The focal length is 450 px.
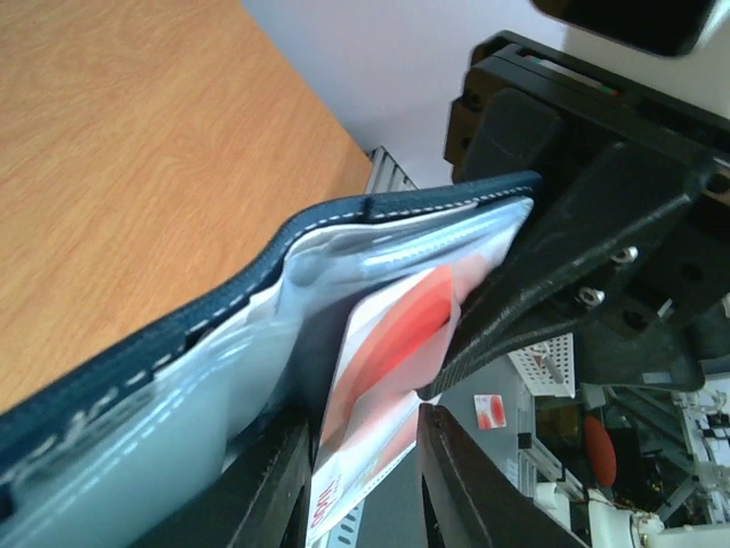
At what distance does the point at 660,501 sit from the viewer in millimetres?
2835

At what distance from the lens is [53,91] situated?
0.359 meters

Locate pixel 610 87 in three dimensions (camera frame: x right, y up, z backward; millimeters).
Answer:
(71, 52, -125)

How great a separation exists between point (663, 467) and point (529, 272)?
373.9 centimetres

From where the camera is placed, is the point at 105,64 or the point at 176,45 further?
the point at 176,45

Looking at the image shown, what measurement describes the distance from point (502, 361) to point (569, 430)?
6.624 feet

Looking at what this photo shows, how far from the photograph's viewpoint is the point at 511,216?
10.0 centimetres

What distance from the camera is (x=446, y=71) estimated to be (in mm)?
626

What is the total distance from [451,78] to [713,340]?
6.259 ft

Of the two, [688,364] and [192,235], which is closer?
[192,235]

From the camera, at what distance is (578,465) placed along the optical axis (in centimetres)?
234.9

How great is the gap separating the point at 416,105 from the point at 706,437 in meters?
3.411

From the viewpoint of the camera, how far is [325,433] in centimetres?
9.5

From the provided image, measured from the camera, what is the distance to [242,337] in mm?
66

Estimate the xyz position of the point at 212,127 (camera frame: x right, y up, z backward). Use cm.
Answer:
(-16.1, 15.5, -48.0)

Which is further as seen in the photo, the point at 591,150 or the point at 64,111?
the point at 64,111

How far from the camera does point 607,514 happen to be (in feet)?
2.958

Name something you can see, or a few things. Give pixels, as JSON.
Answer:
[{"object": "blue-grey pockets", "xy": [216, 388]}]
